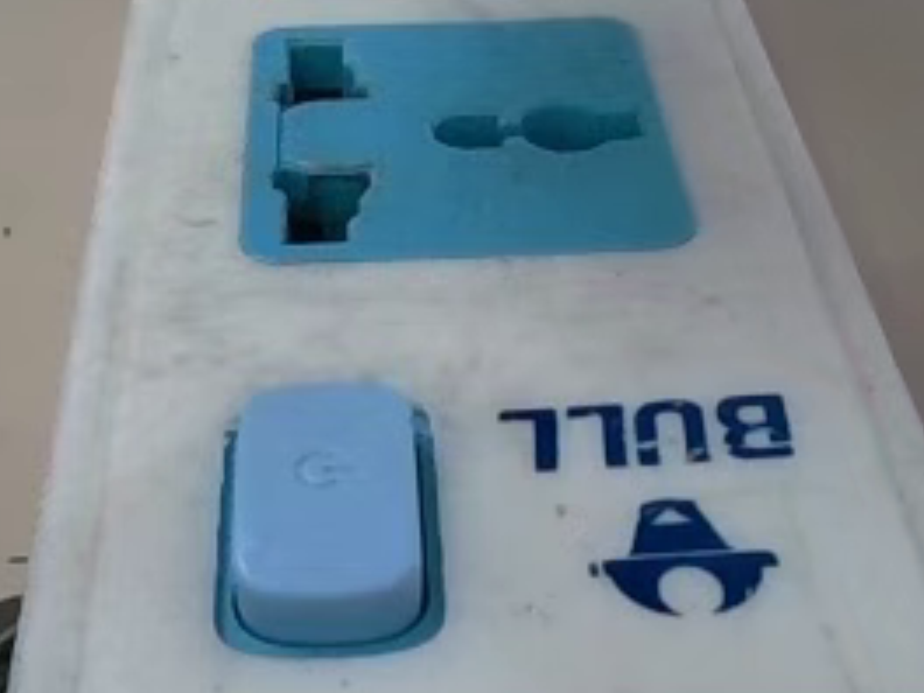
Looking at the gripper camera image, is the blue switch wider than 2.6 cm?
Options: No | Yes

No

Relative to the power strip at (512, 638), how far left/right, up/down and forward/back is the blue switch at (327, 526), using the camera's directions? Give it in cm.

left by 1.0 cm; up by 0.6 cm; forward by 0.2 cm

